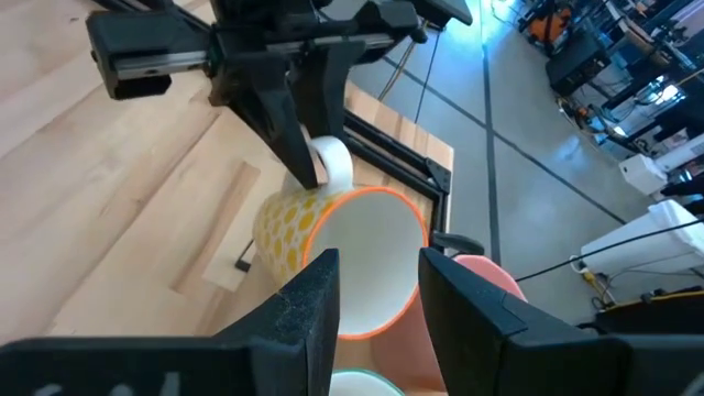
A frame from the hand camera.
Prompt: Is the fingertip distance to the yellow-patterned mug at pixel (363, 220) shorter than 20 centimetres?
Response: yes

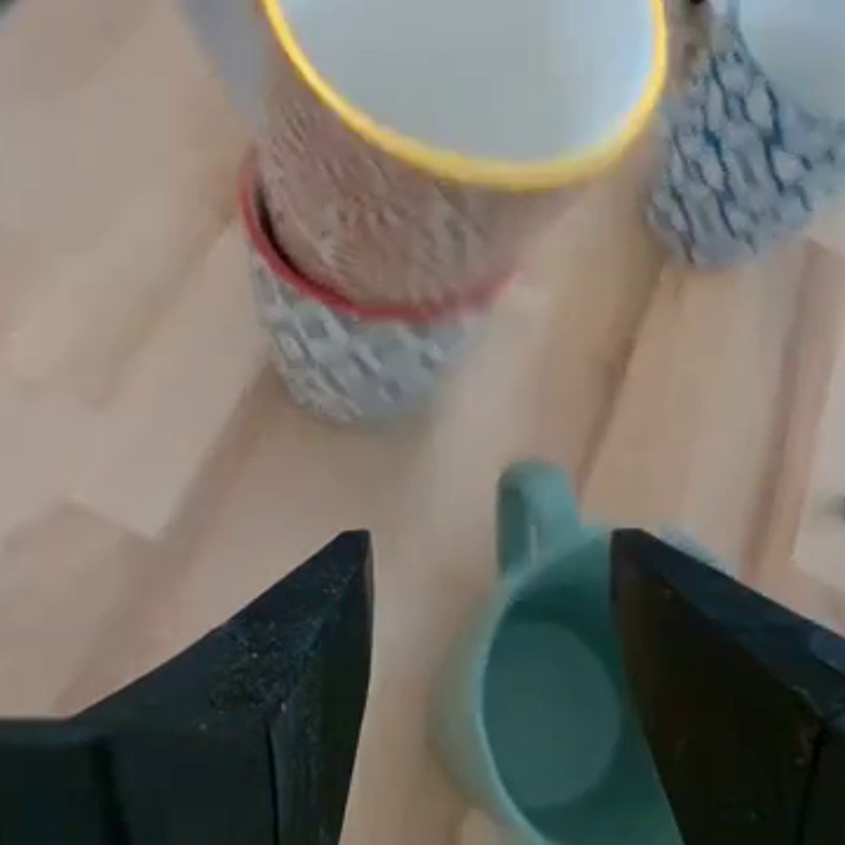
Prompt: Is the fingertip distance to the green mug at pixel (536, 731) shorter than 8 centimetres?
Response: no

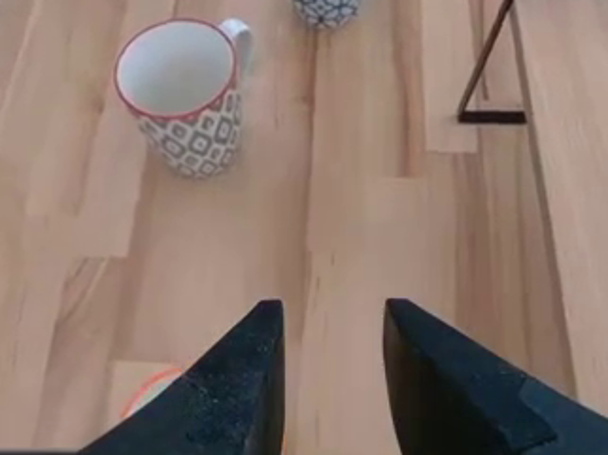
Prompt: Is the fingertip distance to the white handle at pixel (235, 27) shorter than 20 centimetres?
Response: no

